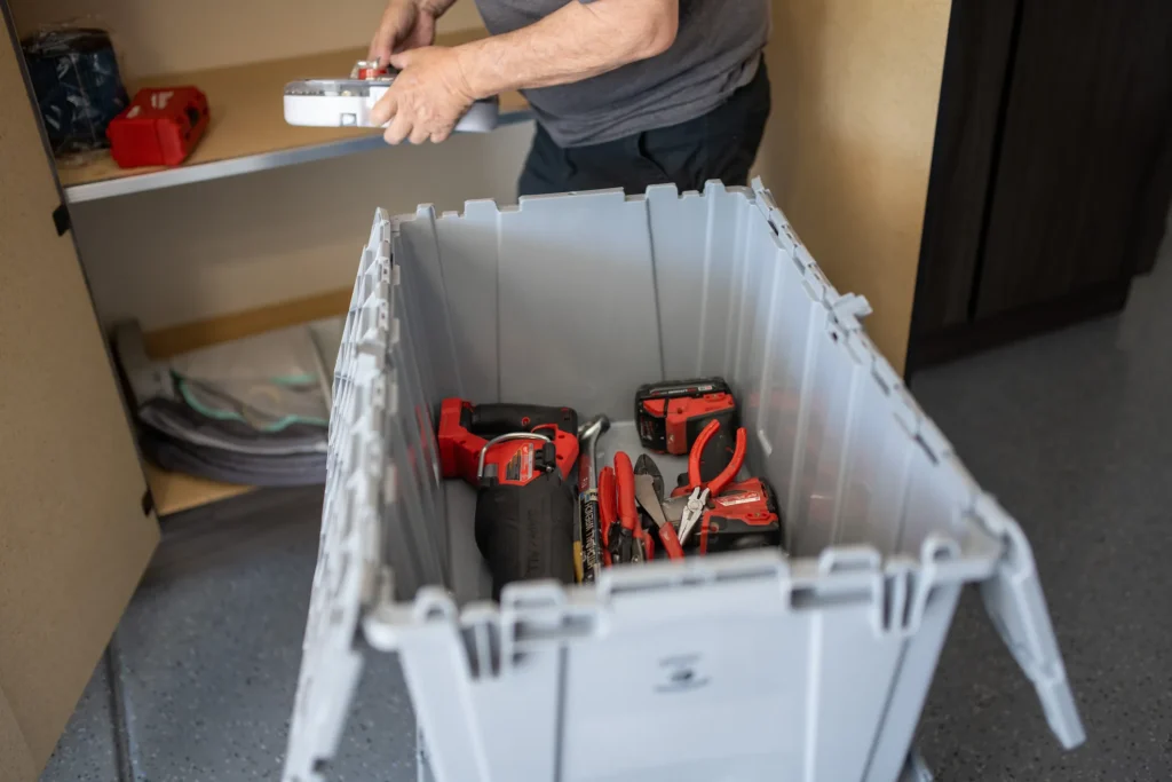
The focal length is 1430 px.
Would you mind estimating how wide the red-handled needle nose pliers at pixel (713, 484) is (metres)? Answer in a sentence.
The estimated width of the red-handled needle nose pliers at pixel (713, 484) is 0.05m.
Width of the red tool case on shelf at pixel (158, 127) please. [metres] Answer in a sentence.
The red tool case on shelf at pixel (158, 127) is roughly 0.16m across.
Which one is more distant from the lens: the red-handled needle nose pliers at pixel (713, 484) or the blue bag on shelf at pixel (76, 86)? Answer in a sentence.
Comparing the red-handled needle nose pliers at pixel (713, 484) with the blue bag on shelf at pixel (76, 86), the object at greater depth is the blue bag on shelf.
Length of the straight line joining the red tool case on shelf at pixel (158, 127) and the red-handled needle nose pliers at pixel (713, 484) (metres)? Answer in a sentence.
The direct distance between the red tool case on shelf at pixel (158, 127) and the red-handled needle nose pliers at pixel (713, 484) works out to 0.99m.
